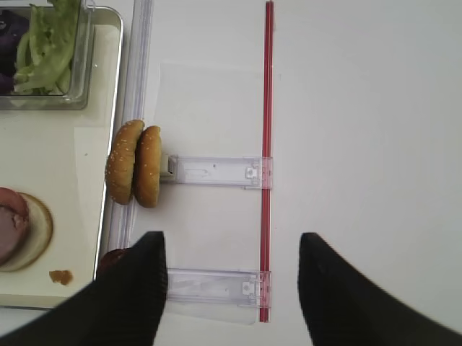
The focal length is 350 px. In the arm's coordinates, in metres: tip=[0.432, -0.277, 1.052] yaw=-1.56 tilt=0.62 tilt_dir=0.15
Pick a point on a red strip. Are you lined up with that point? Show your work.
Red strip: at (265, 246)
Where the gripper would land if it went straight down: (255, 250)
Error right in the picture ~ 0.011 m
Error up in the picture ~ 0.004 m
Picture right, in the arm's axes = (cos(yaw), sin(yaw)) = (cos(-1.56), sin(-1.56)) = (0.011, -1.000)
Picture up, in the arm's axes = (-sin(yaw), cos(yaw)) = (1.000, 0.011)
Move = error right * picture right + error up * picture up = 0.011 * (0.011, -1.000) + 0.004 * (1.000, 0.011) = (0.004, -0.011) m
Target = tip + move = (0.432, -0.277) + (0.004, -0.011) = (0.436, -0.288) m
Length of the move = sqrt(0.004**2 + (-0.011)**2) = 0.012 m
Lined up (within 0.02 m)? 0.012 < 0.02, so yes
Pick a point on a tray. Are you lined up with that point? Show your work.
Tray: at (63, 174)
Where the gripper would land if it went straight down: (255, 250)
Error right in the picture ~ -0.231 m
Error up in the picture ~ 0.088 m
Picture right, in the arm's axes = (cos(yaw), sin(yaw)) = (cos(-1.56), sin(-1.56)) = (0.011, -1.000)
Picture up, in the arm's axes = (-sin(yaw), cos(yaw)) = (1.000, 0.011)
Move = error right * picture right + error up * picture up = -0.231 * (0.011, -1.000) + 0.088 * (1.000, 0.011) = (0.085, 0.232) m
Target = tip + move = (0.432, -0.277) + (0.085, 0.232) = (0.517, -0.045) m
Length of the move = sqrt(0.085**2 + 0.232**2) = 0.247 m
Lined up (within 0.02 m)? 0.247 >= 0.02, so no
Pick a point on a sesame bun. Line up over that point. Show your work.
Sesame bun: at (120, 160)
Where the gripper would land if it went straight down: (255, 250)
Error right in the picture ~ -0.125 m
Error up in the picture ~ 0.084 m
Picture right, in the arm's axes = (cos(yaw), sin(yaw)) = (cos(-1.56), sin(-1.56)) = (0.011, -1.000)
Picture up, in the arm's axes = (-sin(yaw), cos(yaw)) = (1.000, 0.011)
Move = error right * picture right + error up * picture up = -0.125 * (0.011, -1.000) + 0.084 * (1.000, 0.011) = (0.083, 0.126) m
Target = tip + move = (0.432, -0.277) + (0.083, 0.126) = (0.515, -0.151) m
Length of the move = sqrt(0.083**2 + 0.126**2) = 0.151 m
Lined up before moving (within 0.02 m)? 0.151 >= 0.02, so no
